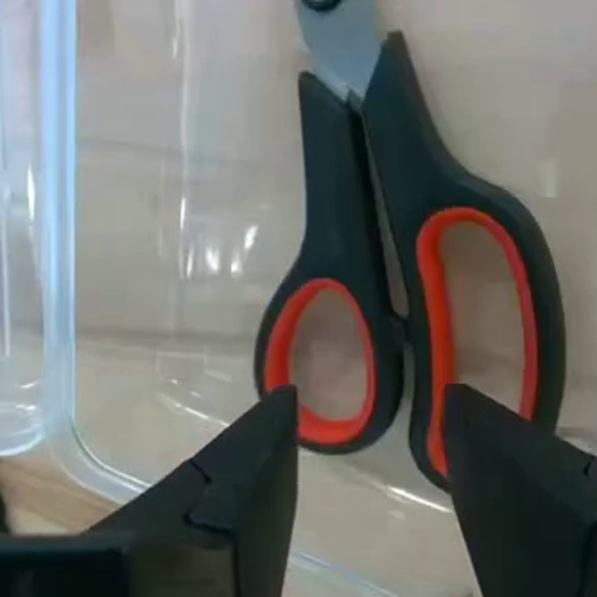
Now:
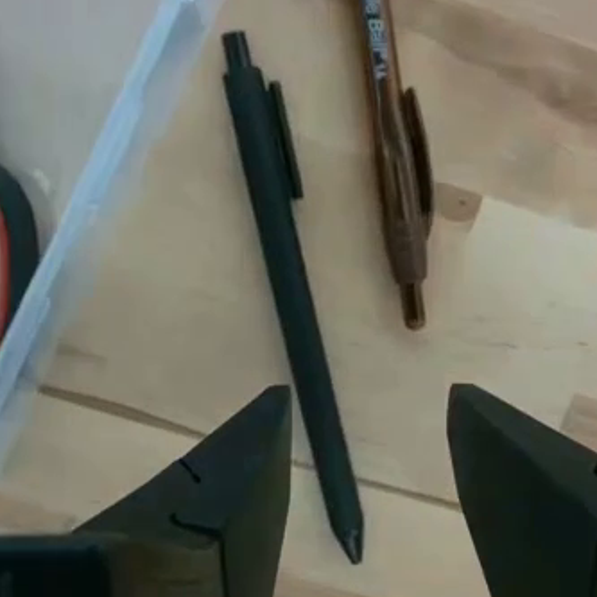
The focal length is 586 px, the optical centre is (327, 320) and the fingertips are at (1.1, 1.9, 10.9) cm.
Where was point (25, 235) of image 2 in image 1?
[540, 257]
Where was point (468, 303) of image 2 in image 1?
out of view
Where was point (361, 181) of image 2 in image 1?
out of view
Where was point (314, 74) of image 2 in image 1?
out of view
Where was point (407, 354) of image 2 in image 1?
out of view
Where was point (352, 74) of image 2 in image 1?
out of view
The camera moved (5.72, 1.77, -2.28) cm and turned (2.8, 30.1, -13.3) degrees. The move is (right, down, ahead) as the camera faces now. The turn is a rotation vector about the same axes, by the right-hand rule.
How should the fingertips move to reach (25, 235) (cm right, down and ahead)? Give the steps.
Same point in image 1: (540, 257)
Lens distortion: small
Corrected for the turn = (540, 257) rotated by (-2.8, -30.1, 13.3) degrees = (230, 301)
Parallax in x = 230 - 25 = 205 px
Pixels from centre = 230 - 327 = -97 px
Depth = (focal length · move right - pixels from centre · move ahead) / parallax = (586 · 5.72 - (-97) · (-2.28)) / 205 = (3351.92 - 221.16) / 205 = 3130.76 / 205 = 15.3 cm
Right of the camera = (x - centre x) · depth / focal length = (25 - 327) · 15.3 / 586 = -7.9 cm
Down from the camera = (y - centre y) · depth / focal length = (235 - 320) · 15.3 / 586 = -2.2 cm
From the fingertips = (right, down, depth) - fingertips = (-7.9, -2.2, 15.3) - (1.1, 1.9, 10.9) = (-9.0, -4.1, 4.4) cm
Between the fingers? no
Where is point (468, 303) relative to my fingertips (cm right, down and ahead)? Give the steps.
Same point in image 1: out of view, so can't triangulate
Estimated depth ≈ 16.5 cm
Right of the camera = (x - centre x) · depth / focal length = (468 - 327) · 16.5 / 586 = 4.0 cm
Down from the camera = (y - centre y) · depth / focal length = (303 - 320) · 16.5 / 586 = -0.5 cm
From the fingertips = (right, down, depth) - fingertips = (4.0, -0.5, 16.5) - (1.1, 1.9, 10.9) = (2.9, -2.4, 5.6) cm
Between the fingers? no
